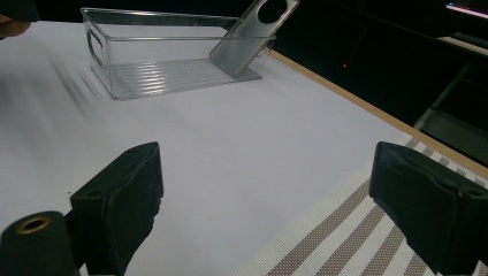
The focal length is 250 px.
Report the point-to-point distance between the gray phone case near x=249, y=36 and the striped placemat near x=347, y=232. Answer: From the gray phone case near x=249, y=36 to the striped placemat near x=347, y=232 it is 33.5 cm.
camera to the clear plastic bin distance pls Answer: The photo places the clear plastic bin at a depth of 28.3 cm.
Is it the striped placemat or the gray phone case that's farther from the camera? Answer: Of the striped placemat and the gray phone case, the one farther from the camera is the gray phone case.
